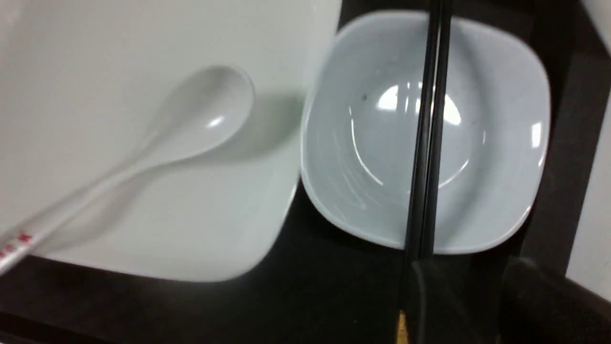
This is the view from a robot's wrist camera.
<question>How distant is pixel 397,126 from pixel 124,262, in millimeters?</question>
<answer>168</answer>
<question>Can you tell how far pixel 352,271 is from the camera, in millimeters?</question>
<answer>244</answer>
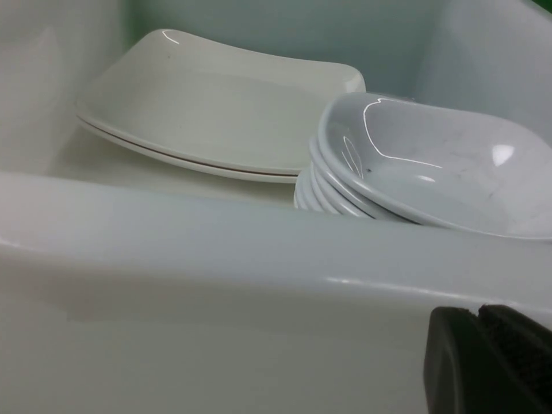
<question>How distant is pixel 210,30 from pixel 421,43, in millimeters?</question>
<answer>229</answer>
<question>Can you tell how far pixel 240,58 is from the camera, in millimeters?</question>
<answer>556</answer>
